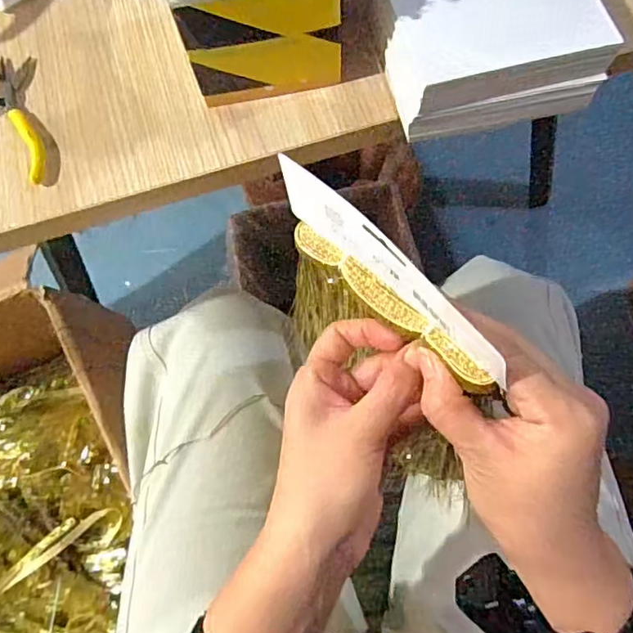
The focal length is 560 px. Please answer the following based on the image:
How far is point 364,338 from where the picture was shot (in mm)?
334

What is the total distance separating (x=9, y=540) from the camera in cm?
79.7

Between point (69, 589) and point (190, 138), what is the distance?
65.4 centimetres

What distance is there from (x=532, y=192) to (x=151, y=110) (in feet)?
3.153

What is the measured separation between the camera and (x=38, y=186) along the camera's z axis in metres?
0.384

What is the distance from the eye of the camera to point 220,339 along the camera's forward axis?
1.832ft

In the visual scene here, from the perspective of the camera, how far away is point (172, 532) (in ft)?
1.614

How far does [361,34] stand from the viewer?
0.389m

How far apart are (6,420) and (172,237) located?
1.611 feet

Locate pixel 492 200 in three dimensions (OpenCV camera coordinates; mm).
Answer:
(381, -253, 1189)

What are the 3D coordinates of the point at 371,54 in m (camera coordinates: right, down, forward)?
(0.041, -0.193, 0.395)

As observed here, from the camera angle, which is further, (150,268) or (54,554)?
(150,268)

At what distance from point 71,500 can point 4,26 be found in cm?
62.0

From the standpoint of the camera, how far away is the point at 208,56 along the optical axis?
348 millimetres

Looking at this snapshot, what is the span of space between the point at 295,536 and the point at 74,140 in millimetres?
304

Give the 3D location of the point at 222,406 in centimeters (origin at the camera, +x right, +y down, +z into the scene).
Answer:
(-8.4, 7.8, 52.3)

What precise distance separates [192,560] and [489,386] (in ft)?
1.036

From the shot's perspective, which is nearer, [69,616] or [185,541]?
[185,541]

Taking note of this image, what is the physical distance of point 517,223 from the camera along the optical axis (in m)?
1.210

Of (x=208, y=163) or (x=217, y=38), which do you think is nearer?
(x=217, y=38)

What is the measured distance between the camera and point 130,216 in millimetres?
1128

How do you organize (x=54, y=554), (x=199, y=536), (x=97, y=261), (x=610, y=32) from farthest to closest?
(x=97, y=261)
(x=54, y=554)
(x=199, y=536)
(x=610, y=32)

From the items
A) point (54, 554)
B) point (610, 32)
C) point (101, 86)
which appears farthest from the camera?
point (54, 554)
